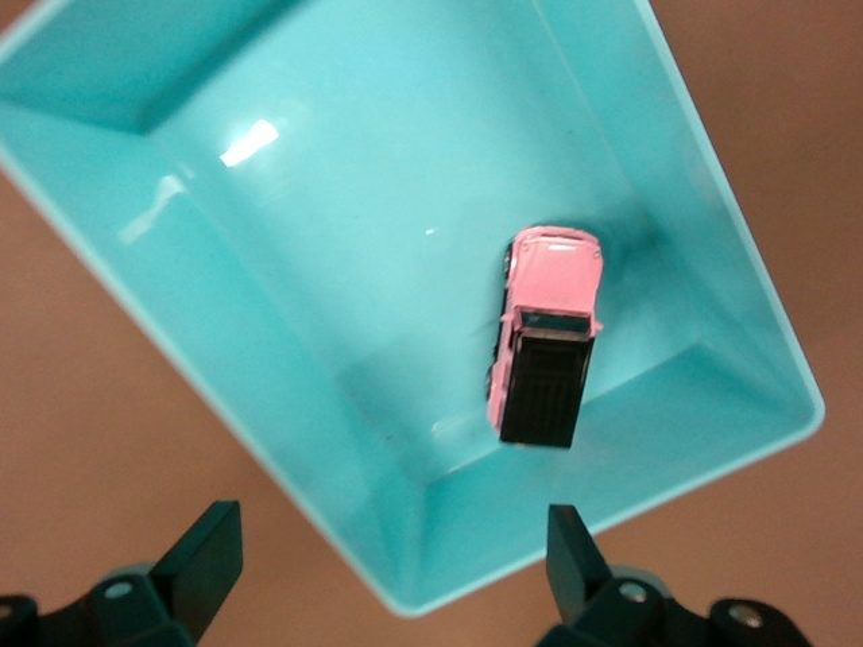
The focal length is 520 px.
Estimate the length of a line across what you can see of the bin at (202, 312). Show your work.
Real span: about 24.7 cm
Edge pixels: (157, 343), (689, 97)
Apparent span = sqrt((689 - 157)^2 + (343 - 97)^2) = 586 px
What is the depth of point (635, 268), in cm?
31.6
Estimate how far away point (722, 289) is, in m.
0.27
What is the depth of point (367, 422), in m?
0.35
